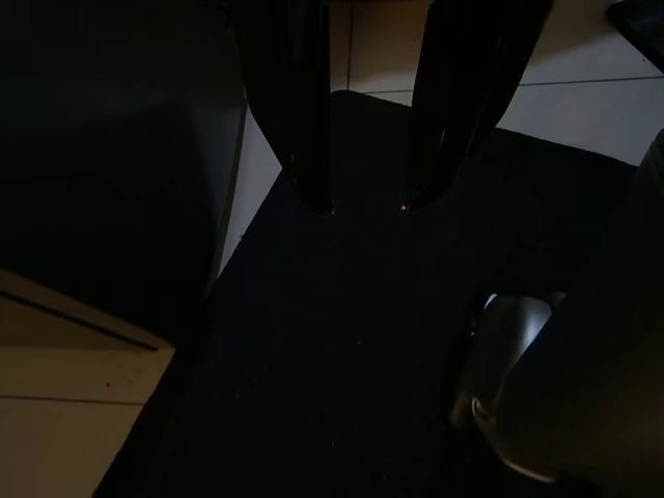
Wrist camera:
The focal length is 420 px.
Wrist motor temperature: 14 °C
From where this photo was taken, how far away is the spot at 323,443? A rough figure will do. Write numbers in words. Forty-seven centimetres.
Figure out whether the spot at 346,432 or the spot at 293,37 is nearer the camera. The spot at 293,37.
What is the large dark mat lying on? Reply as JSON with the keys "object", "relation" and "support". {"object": "dark mat", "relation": "on", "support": "tiled surface"}
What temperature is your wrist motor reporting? My wrist motor is reporting 14 °C.
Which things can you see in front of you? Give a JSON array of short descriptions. ["two dark gripper fingers", "dark mat", "pale tiles", "shiny metallic-looking object", "large dark panel or surface"]
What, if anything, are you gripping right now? Nothing, the jaws are empty.
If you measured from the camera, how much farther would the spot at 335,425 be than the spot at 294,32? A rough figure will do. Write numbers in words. Forty-two centimetres.
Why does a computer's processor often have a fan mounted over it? The fan carries heat away so the processor doesn't overheat.
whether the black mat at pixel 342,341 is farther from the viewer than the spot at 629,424 Yes.
